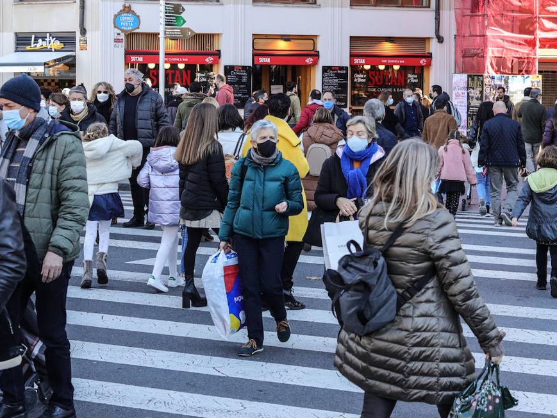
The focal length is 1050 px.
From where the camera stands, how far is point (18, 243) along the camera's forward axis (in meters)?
4.37

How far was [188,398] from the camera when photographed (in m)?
6.89

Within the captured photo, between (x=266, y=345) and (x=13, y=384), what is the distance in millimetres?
2655

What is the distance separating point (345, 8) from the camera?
104ft

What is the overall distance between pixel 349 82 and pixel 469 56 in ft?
13.1

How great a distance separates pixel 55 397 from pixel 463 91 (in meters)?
25.9

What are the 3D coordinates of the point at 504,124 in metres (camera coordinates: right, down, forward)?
(3.44, -1.29, 16.15)

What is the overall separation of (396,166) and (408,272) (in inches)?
19.8

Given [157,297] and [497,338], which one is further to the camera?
[157,297]

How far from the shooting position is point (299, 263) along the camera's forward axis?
479 inches

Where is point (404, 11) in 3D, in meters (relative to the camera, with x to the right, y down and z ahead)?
(3.90, -6.12, 32.64)

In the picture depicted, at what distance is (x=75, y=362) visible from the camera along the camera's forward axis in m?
7.79

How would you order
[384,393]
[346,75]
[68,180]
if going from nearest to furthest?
[384,393] → [68,180] → [346,75]

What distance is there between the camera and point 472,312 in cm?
476

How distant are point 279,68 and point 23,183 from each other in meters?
26.0

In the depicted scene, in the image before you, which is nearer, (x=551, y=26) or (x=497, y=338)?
(x=497, y=338)

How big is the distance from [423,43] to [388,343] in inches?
1154

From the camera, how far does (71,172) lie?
5887 millimetres

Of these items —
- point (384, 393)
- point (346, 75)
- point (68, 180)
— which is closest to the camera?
point (384, 393)

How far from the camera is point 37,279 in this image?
5.83 meters

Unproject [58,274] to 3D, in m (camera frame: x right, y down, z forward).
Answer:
(-1.22, 0.36, 5.76)

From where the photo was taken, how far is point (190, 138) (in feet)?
31.1

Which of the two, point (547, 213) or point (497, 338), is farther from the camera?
point (547, 213)
